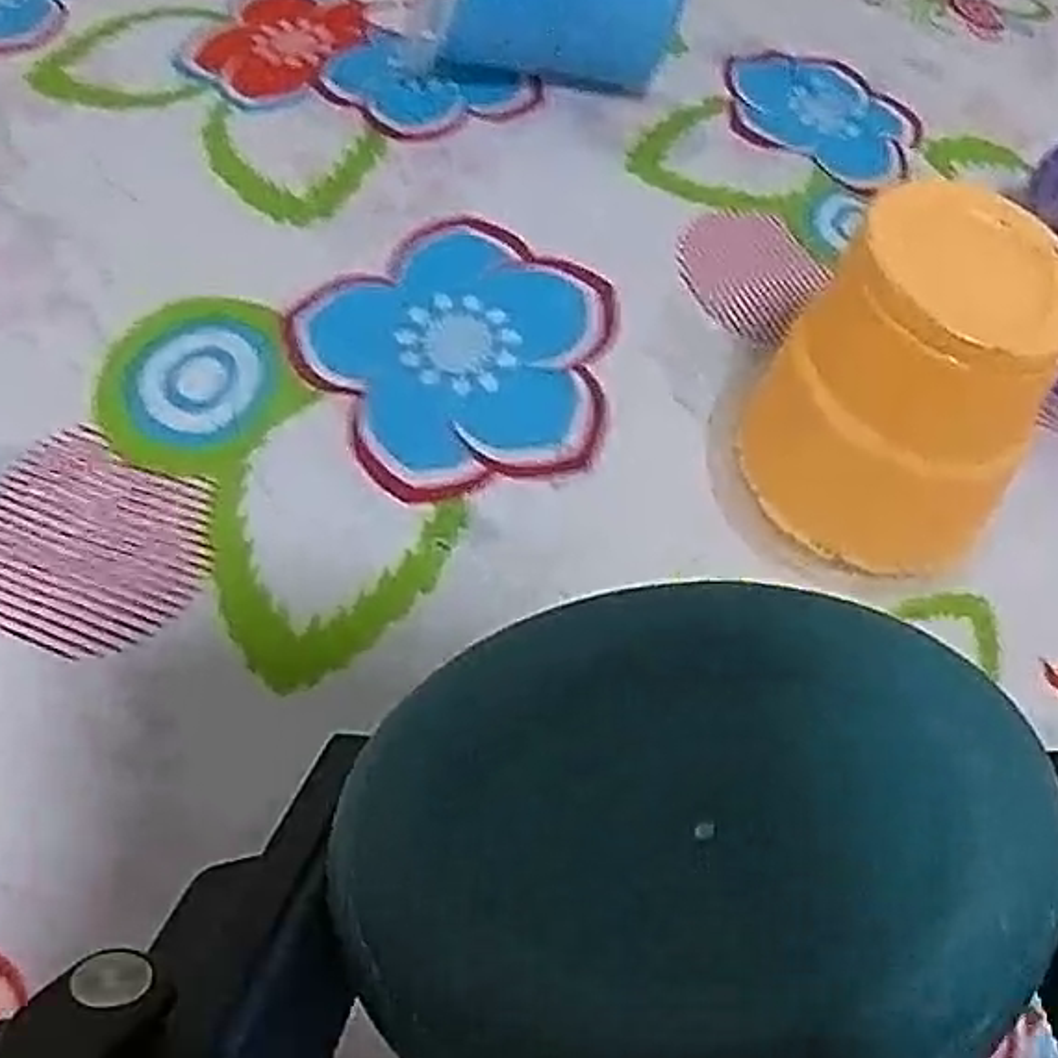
**What's the grasp width for the orange cup seen at (x=890, y=417)?**
approx. 6 centimetres

**I need the length of the orange cup seen at (x=890, y=417).**
approx. 9 centimetres

**The orange cup seen at (x=890, y=417) is how far from the camera?**
approx. 24 centimetres

